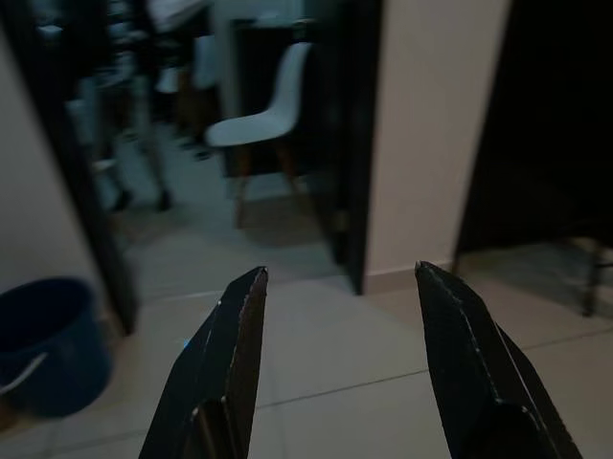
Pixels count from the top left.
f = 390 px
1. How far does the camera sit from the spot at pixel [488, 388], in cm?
about 6.8 centimeters
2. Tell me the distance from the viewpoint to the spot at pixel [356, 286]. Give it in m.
about 1.243 meters
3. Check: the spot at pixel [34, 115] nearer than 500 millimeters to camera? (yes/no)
no
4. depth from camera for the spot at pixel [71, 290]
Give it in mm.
about 950 millimeters
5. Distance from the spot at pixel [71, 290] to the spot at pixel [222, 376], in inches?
about 41.5 inches
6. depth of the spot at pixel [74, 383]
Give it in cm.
about 88.9 centimeters
